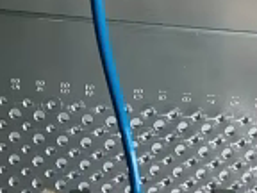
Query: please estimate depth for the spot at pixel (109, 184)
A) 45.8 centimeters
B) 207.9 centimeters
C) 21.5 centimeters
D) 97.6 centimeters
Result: A
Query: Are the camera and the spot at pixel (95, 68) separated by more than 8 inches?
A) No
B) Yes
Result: B
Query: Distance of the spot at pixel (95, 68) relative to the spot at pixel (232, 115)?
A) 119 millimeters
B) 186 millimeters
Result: A
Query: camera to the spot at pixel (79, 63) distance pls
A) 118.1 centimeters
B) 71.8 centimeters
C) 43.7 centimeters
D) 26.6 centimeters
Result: C
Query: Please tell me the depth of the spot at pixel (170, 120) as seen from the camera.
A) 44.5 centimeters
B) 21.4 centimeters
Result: A
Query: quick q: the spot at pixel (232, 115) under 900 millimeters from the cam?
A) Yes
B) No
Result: A
